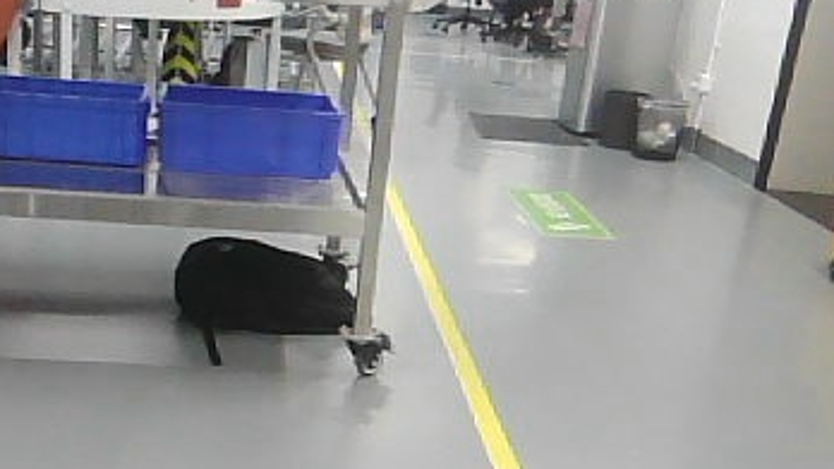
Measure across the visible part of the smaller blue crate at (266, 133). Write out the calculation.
True size ≈ 42.7 cm
Edges: (161, 127), (338, 138)
Size in pixels = sqrt((338 - 161)^2 + (138 - 127)^2) = 177 px
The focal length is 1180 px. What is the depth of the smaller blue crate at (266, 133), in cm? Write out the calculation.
Depth = focal length * true size / size in pixels = 1180 * 42.7 / 177 = 284.7 cm
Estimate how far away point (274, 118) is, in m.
2.727
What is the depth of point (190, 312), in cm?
282.9
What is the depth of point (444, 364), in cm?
274.9
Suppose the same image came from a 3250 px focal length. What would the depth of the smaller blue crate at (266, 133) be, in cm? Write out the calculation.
Depth = focal length * true size / size in pixels = 3250 * 42.7 / 177 = 784.0 cm
